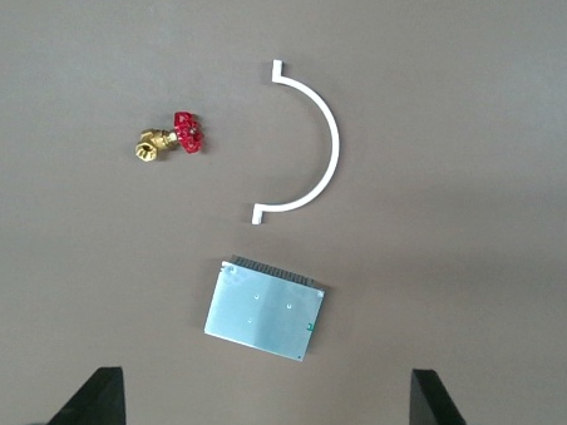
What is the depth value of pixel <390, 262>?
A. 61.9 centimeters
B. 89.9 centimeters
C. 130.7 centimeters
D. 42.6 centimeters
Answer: A.
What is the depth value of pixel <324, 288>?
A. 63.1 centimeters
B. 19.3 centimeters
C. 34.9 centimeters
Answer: A.
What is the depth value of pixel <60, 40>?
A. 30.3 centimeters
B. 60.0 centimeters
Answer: B.
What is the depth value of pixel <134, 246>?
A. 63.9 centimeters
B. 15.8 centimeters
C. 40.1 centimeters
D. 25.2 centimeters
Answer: A.
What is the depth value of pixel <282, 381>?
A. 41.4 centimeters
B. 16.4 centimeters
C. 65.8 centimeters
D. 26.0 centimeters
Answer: C.
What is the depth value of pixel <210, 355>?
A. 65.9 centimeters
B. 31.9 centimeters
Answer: A.
